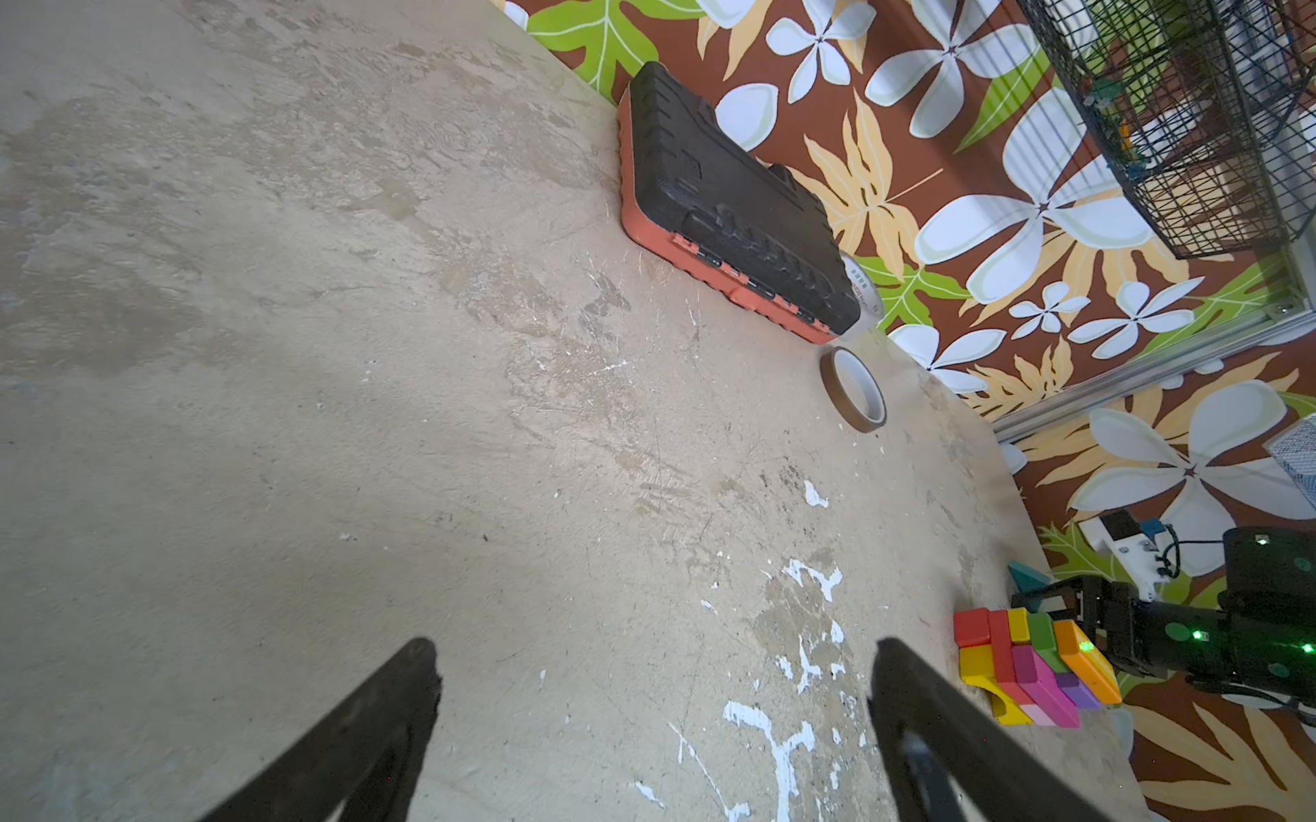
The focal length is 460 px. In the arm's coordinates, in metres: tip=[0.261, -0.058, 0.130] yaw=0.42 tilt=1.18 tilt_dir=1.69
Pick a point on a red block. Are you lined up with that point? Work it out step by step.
Red block: at (998, 620)
Where the gripper would land if lowered vertically: (458, 713)
Gap right in the picture ≈ 0.433 m
Gap up in the picture ≈ 0.076 m
Picture right, in the arm's axes = (cos(yaw), sin(yaw)) = (cos(0.42), sin(0.42)) = (0.913, 0.408)
Picture up, in the arm's axes = (-sin(yaw), cos(yaw)) = (-0.408, 0.913)
Move = gap right × picture right + gap up × picture up = 0.433 × (0.913, 0.408) + 0.076 × (-0.408, 0.913) = (0.364, 0.246) m
New position = tip + move = (0.261, -0.058) + (0.364, 0.246) = (0.625, 0.188) m
Distance to move = √(0.364² + 0.246²) = 0.439 m
Lined up (within 0.02 m)? 0.439 ≥ 0.02, so no
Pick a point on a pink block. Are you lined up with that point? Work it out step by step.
Pink block: at (1035, 675)
Where the gripper would land if lowered vertically: (458, 713)
Gap right in the picture ≈ 0.414 m
Gap up in the picture ≈ 0.033 m
Picture right, in the arm's axes = (cos(yaw), sin(yaw)) = (cos(0.42), sin(0.42)) = (0.913, 0.408)
Picture up, in the arm's axes = (-sin(yaw), cos(yaw)) = (-0.408, 0.913)
Move = gap right × picture right + gap up × picture up = 0.414 × (0.913, 0.408) + 0.033 × (-0.408, 0.913) = (0.365, 0.199) m
New position = tip + move = (0.261, -0.058) + (0.365, 0.199) = (0.626, 0.141) m
Distance to move = √(0.365² + 0.199²) = 0.416 m
Lined up (within 0.02 m)? 0.416 ≥ 0.02, so no
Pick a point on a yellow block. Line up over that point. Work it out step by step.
Yellow block: at (975, 657)
Where the gripper would land if lowered vertically: (458, 713)
Gap right in the picture ≈ 0.423 m
Gap up in the picture ≈ 0.051 m
Picture right, in the arm's axes = (cos(yaw), sin(yaw)) = (cos(0.42), sin(0.42)) = (0.913, 0.408)
Picture up, in the arm's axes = (-sin(yaw), cos(yaw)) = (-0.408, 0.913)
Move = gap right × picture right + gap up × picture up = 0.423 × (0.913, 0.408) + 0.051 × (-0.408, 0.913) = (0.365, 0.219) m
New position = tip + move = (0.261, -0.058) + (0.365, 0.219) = (0.626, 0.161) m
Distance to move = √(0.365² + 0.219²) = 0.426 m
Lined up to begin with (within 0.02 m)? 0.426 ≥ 0.02, so no
